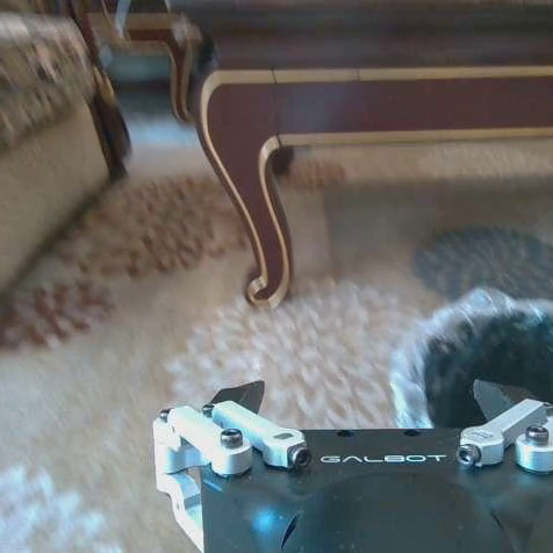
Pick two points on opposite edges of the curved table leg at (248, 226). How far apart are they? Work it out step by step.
Real size ~ 39.0 cm
Opposite edges: (233, 84), (257, 306)
Size in pixels = sqrt((257 - 233)**2 + (306 - 84)**2) = 223 px
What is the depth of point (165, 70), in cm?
239.4
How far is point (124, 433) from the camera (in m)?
0.627
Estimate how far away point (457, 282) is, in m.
0.939
